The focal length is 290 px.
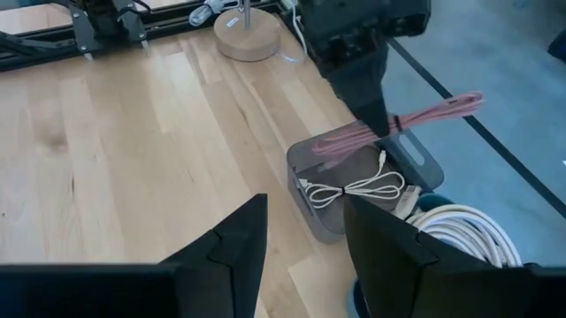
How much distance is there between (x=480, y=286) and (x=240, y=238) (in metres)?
0.048

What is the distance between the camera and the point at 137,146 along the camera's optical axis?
47.1cm

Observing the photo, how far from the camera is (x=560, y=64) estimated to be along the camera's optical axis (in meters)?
2.010

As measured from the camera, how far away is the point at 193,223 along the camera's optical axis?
0.416 meters

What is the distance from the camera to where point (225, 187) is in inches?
17.61

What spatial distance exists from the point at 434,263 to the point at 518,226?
1689 mm

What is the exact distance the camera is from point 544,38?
2172 mm

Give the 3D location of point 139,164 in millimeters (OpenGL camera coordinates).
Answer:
(-228, -12, -455)

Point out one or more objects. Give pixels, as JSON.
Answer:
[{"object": "tied white cable", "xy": [348, 191]}]

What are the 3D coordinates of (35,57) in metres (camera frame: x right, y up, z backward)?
(-0.463, 0.187, -0.533)

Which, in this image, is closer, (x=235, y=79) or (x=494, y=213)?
(x=235, y=79)

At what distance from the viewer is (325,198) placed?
0.449m

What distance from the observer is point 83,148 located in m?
0.461

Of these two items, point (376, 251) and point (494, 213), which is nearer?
point (376, 251)

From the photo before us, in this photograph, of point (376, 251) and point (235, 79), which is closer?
point (376, 251)

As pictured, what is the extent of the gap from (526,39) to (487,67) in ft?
1.847

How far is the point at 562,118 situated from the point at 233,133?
7.128 feet

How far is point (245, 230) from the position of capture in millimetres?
73
